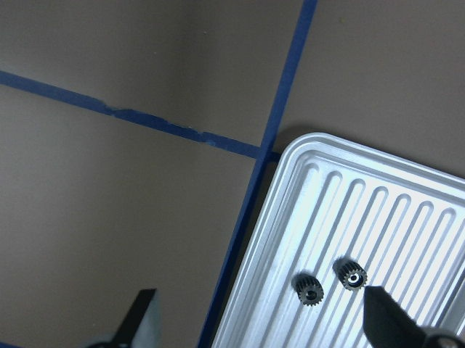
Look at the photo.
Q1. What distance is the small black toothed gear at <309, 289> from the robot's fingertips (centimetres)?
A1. It's 14.5 centimetres.

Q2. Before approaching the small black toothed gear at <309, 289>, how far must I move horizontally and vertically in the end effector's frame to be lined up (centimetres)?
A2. Move the gripper 5.2 centimetres right and 5.5 centimetres down.

